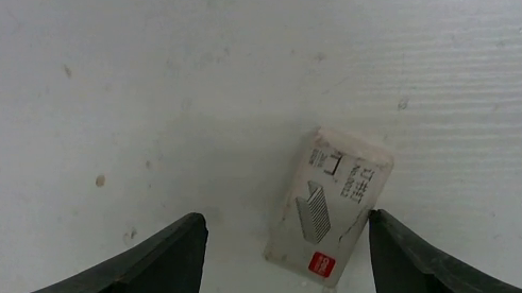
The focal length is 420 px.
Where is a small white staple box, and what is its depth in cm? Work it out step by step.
Pixel: (343, 172)
Edge pixels: (297, 272), (357, 139)
Size in the image = sqrt((357 - 297)**2 + (272 - 139)**2) = 146 px
Physical size ~ 5.6 cm
Depth = focal length * physical size / size in the image = 420 * 5.6 / 146 = 16.1 cm
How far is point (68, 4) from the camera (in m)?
0.163
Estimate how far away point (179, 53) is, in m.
0.162
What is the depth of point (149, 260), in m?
0.097
